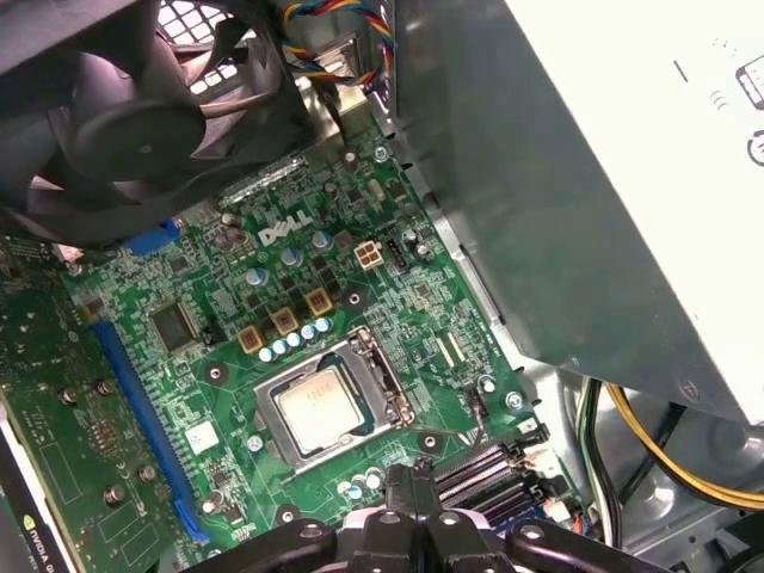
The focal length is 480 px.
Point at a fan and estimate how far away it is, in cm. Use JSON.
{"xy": [130, 108], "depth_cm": 11.7}
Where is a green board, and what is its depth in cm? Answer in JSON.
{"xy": [227, 357], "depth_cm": 22.6}
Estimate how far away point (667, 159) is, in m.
0.08
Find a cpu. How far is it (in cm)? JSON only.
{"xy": [319, 406], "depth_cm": 21.7}
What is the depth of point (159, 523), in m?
0.19
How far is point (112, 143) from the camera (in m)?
0.12
